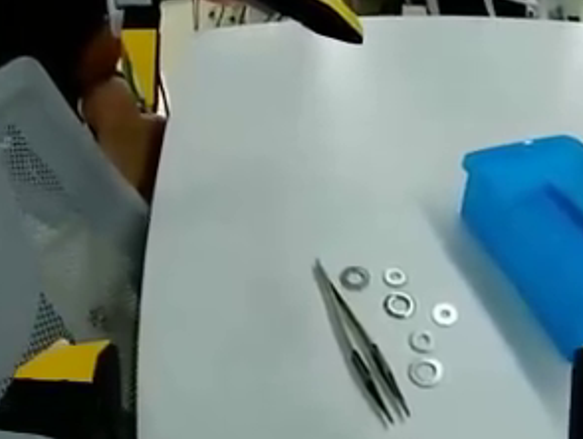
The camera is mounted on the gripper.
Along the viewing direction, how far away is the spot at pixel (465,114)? 0.426 m
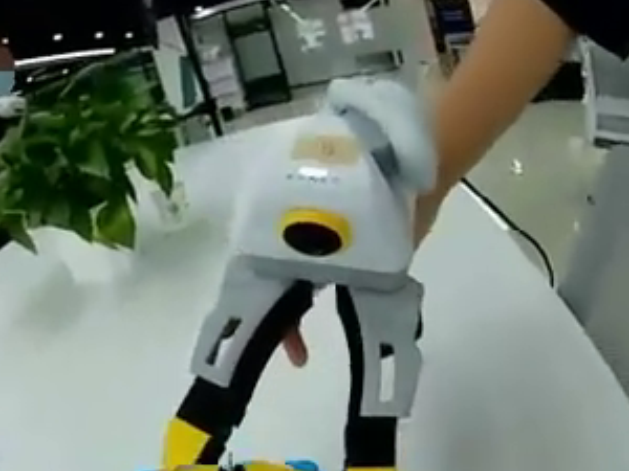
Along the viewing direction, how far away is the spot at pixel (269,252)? 0.178 m
